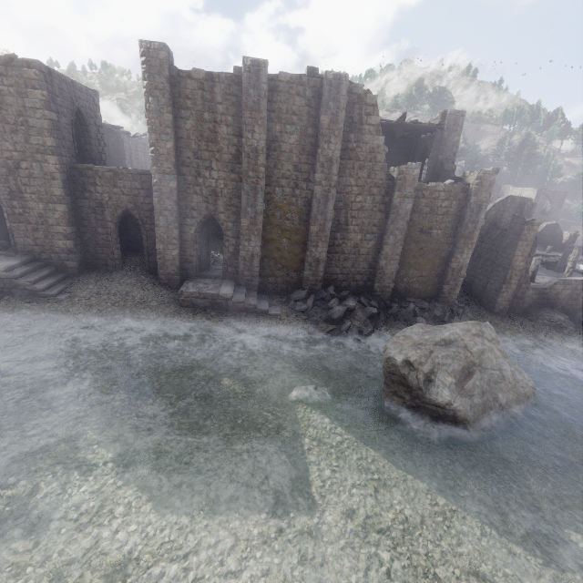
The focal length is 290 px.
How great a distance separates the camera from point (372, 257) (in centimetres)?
1972

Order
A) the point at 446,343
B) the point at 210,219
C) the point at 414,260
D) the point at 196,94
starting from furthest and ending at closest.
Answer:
1. the point at 210,219
2. the point at 414,260
3. the point at 196,94
4. the point at 446,343

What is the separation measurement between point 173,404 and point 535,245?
2543cm

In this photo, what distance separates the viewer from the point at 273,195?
17625 mm

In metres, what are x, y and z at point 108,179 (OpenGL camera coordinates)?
(-10.78, 6.59, -17.20)

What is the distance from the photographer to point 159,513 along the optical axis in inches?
313

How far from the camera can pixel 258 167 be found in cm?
1659

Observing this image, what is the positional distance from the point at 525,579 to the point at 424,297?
15.7m

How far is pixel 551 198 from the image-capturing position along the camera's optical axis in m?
51.1

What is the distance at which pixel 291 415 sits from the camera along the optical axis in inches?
464

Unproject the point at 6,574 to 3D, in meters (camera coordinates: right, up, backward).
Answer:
(-6.26, -6.22, -6.41)

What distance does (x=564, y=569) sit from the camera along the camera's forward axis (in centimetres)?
795

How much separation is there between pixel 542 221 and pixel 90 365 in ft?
227

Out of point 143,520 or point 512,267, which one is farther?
point 512,267

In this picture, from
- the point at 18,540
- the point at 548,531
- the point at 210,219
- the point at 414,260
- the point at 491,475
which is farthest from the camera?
the point at 210,219

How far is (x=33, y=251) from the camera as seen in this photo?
56.1 feet

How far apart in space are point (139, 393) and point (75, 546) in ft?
16.9

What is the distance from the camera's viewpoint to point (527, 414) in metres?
13.9

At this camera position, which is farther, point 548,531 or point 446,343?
point 446,343

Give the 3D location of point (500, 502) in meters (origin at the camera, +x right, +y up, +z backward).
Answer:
(6.86, -6.92, -9.57)

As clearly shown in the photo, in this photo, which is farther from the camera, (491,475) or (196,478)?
(491,475)

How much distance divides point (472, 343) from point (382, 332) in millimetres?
5457

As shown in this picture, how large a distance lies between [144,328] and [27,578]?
10.1m
